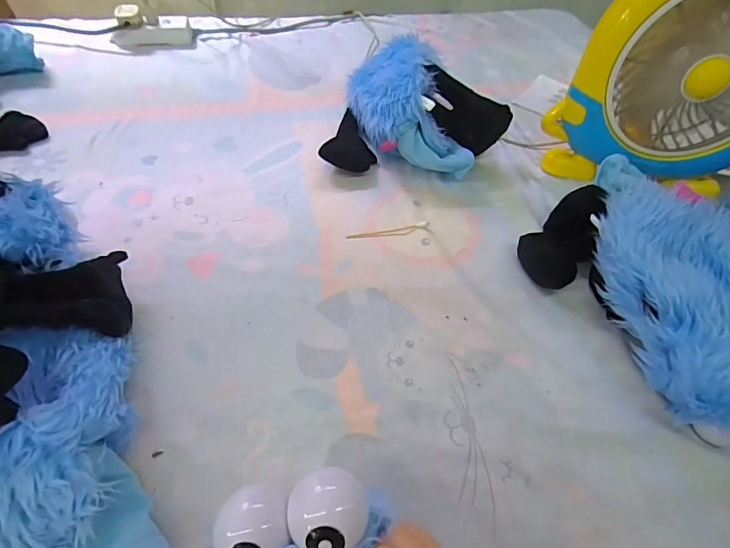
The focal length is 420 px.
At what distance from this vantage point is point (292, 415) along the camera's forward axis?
335 millimetres

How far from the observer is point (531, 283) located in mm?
430

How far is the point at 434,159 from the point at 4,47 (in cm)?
63.9

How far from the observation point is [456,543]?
11.17 inches

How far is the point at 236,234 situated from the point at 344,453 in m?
0.262

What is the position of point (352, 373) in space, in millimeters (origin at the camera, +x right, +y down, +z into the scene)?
(-11, 86, 359)

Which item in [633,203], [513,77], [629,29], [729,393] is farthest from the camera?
[513,77]

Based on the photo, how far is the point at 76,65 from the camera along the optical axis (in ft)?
2.201

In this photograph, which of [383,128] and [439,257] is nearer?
[439,257]

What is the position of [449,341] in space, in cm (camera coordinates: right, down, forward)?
(7.7, 6.1, 38.4)

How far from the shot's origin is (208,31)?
0.775m

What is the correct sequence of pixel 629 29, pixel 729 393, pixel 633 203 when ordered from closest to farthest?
1. pixel 729 393
2. pixel 633 203
3. pixel 629 29

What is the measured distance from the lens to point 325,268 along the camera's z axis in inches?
16.91

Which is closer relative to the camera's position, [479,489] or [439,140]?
[479,489]

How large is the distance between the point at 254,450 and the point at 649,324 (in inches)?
13.22

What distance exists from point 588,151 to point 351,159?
0.989ft

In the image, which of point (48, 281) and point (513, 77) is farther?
point (513, 77)

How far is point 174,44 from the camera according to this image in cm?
73.9

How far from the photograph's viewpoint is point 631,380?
0.366m

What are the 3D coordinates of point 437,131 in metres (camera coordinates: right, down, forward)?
(0.086, -0.168, 0.494)

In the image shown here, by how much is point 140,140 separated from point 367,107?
308 mm

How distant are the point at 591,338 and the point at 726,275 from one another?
0.419ft

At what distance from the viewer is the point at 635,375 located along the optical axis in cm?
36.6
